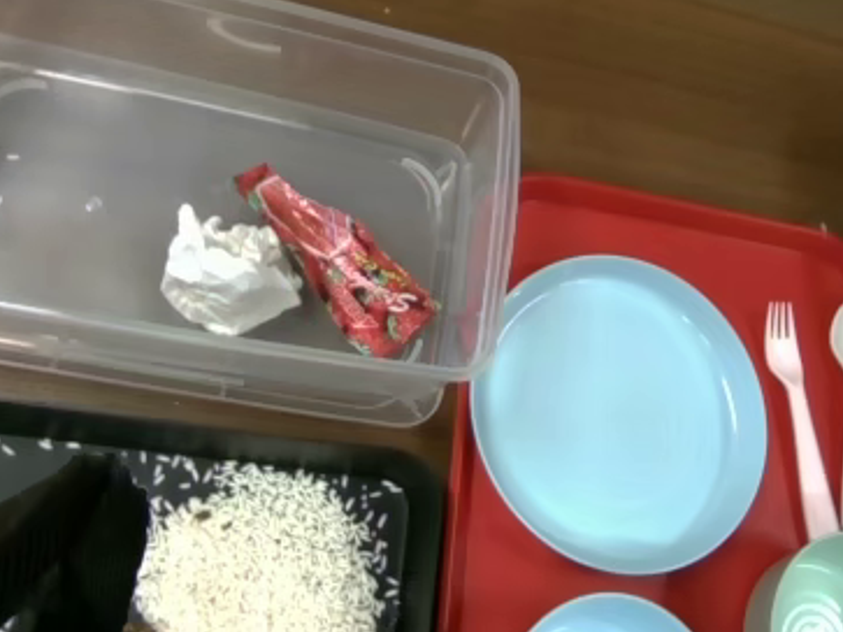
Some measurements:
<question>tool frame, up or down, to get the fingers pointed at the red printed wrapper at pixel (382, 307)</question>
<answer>Shift down.</answer>
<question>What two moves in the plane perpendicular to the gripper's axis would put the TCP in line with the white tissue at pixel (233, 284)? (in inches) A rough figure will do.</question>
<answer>You'd move 5 inches left and 5 inches down.</answer>
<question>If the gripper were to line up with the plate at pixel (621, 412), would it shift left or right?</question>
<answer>Hmm, right.</answer>
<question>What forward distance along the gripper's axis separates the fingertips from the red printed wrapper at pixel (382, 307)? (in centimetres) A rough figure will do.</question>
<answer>Still 30 centimetres.</answer>
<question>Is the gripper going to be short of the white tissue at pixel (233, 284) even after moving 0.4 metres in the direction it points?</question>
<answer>nope</answer>
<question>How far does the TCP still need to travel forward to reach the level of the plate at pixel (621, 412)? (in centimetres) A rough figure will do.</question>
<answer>29 centimetres more.</answer>
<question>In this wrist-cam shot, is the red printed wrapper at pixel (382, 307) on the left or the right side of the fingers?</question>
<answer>Left!</answer>
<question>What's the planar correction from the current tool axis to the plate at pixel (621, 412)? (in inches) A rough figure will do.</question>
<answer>It's 3 inches right and 9 inches down in the gripper's frame.</answer>
